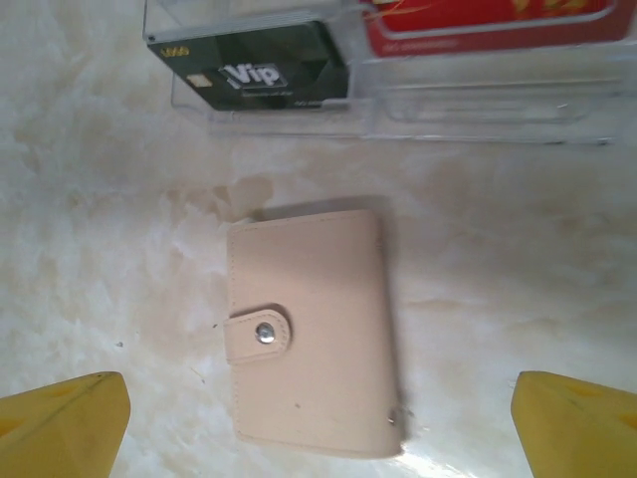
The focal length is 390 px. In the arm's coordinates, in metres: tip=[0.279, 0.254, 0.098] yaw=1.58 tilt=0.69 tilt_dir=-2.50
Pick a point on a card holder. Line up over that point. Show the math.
Card holder: at (309, 334)
Spot straight below the gripper: (408, 339)
Error right in the picture ≈ -0.039 m
Error up in the picture ≈ 0.002 m
Picture right, in the arm's axes = (cos(yaw), sin(yaw)) = (cos(1.58), sin(1.58)) = (-0.009, 1.000)
Picture up, in the arm's axes = (-sin(yaw), cos(yaw)) = (-1.000, -0.009)
Move = error right · picture right + error up · picture up = -0.039 · (-0.009, 1.000) + 0.002 · (-1.000, -0.009) = (-0.002, -0.039) m
Goal = tip + move = (0.279, 0.254) + (-0.002, -0.039) = (0.277, 0.215) m
Distance to move = √((-0.002)² + (-0.039)²) = 0.039 m
Lined up before the move (within 0.02 m)? 0.039 ≥ 0.02, so no
